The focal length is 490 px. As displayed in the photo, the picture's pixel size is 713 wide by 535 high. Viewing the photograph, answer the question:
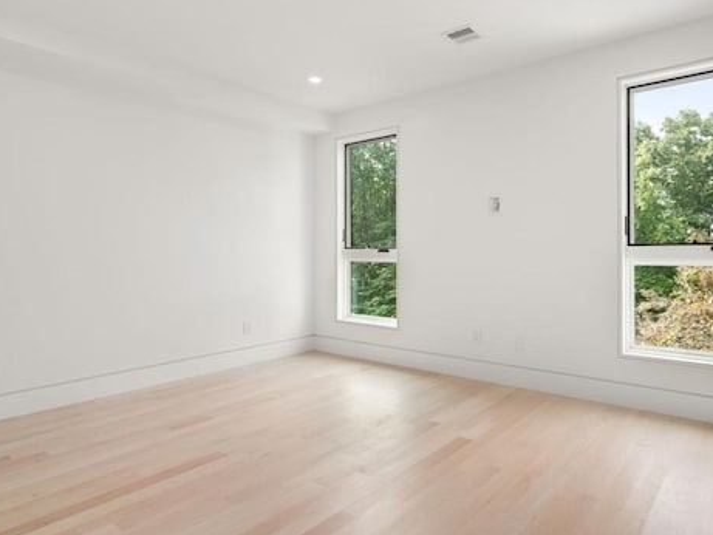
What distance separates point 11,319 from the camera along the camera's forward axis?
3.98 m

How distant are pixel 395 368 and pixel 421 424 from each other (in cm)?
164

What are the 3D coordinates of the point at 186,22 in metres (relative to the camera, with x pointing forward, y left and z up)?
(3.53, 1.19, 1.73)

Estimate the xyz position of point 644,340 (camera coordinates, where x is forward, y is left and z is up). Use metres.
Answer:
(3.67, -2.26, -0.58)

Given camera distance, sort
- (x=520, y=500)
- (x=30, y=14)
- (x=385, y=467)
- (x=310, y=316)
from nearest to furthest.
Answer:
(x=520, y=500), (x=385, y=467), (x=30, y=14), (x=310, y=316)

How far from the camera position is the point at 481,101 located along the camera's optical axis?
4478 mm

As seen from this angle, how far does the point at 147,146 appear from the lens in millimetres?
4697

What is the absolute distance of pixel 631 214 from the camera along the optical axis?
365 cm

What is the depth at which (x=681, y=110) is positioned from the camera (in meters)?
3.43

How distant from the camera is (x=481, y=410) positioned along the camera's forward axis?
12.1 ft

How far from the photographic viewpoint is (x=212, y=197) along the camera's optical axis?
5205 mm

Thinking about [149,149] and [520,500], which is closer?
[520,500]

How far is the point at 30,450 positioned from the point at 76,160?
7.44 feet

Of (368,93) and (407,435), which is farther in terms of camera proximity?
(368,93)

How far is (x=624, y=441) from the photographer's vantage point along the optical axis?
9.82ft

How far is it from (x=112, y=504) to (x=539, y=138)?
3889mm

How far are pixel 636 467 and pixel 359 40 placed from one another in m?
3.46

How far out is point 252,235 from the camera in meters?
5.57

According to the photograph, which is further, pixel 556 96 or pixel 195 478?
pixel 556 96

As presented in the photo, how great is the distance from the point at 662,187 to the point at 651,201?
0.13m

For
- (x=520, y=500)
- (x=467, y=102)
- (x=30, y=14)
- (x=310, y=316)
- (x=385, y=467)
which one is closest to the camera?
(x=520, y=500)

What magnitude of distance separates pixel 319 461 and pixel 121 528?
3.34 ft

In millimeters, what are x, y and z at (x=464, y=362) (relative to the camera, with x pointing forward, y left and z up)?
(4670, -1053, -912)
